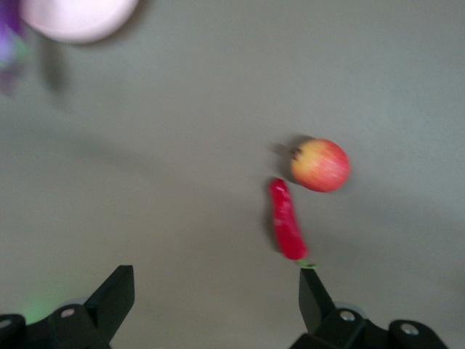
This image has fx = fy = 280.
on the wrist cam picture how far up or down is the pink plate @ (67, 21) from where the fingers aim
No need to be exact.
248 millimetres up
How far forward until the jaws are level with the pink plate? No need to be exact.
224 millimetres
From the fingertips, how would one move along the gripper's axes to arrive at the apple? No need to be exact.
123 millimetres right / 60 millimetres up / 213 millimetres forward
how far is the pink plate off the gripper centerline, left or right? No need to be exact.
210 millimetres left
